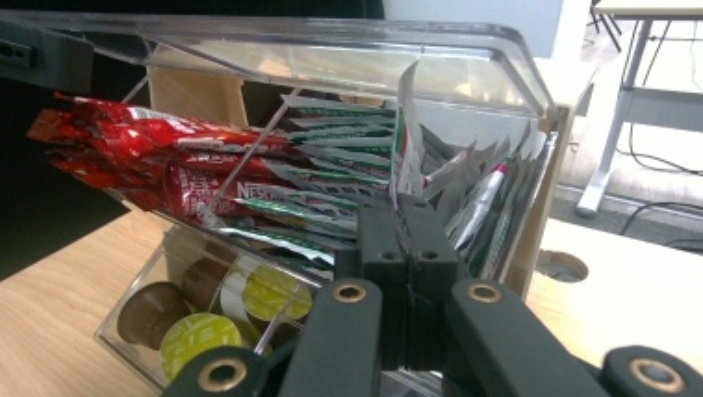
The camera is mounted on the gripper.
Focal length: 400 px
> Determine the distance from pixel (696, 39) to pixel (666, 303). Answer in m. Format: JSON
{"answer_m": 1.72}
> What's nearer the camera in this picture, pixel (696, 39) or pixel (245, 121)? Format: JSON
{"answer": "pixel (245, 121)"}
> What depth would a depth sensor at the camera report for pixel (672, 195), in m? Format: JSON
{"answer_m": 1.61}
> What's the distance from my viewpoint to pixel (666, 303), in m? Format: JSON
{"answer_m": 0.37}
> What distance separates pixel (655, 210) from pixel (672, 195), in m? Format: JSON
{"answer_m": 0.13}
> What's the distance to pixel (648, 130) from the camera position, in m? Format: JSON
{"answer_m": 2.06}
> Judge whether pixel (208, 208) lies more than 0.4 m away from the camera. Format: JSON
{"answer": false}
